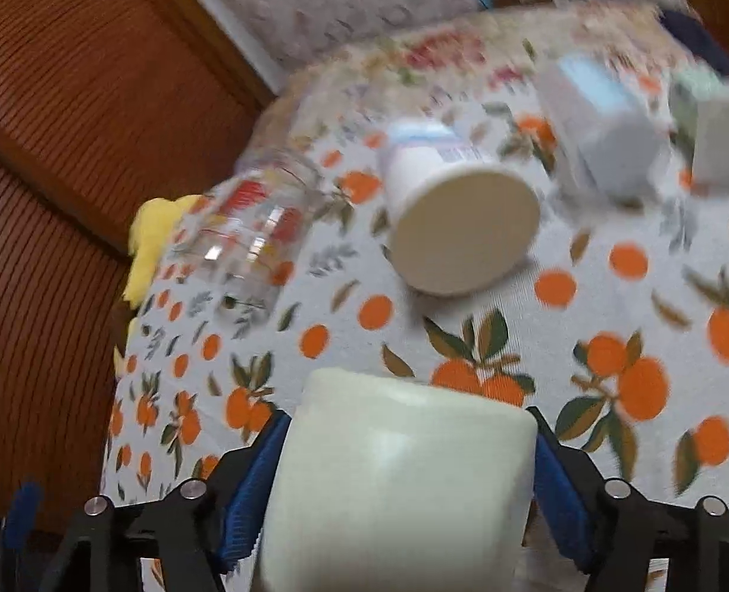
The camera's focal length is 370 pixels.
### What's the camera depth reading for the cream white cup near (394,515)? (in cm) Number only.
7.4

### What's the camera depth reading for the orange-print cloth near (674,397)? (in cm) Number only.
10.8

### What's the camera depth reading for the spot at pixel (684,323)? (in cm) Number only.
11.8

